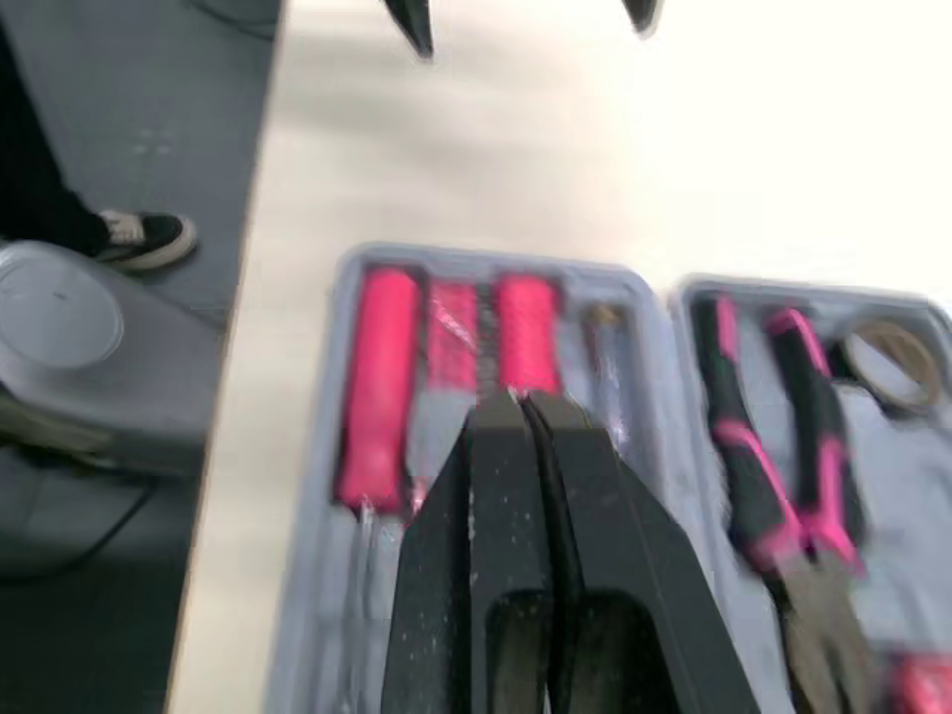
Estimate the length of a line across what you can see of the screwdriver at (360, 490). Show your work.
Actual size: about 2.1 cm
Edges: (336, 488), (402, 494)
Apparent size = sqrt((402 - 336)^2 + (494 - 488)^2) = 66 px
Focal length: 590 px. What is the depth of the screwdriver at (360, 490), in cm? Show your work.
Distance from the camera = focal length * actual size / apparent size = 590 * 2.1 / 66 = 18.8 cm
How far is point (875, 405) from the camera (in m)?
0.217
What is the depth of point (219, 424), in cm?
20.3
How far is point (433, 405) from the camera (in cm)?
19.3
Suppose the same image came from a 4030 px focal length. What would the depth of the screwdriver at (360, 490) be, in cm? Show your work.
Distance from the camera = focal length * actual size / apparent size = 4030 * 2.1 / 66 = 128.2 cm
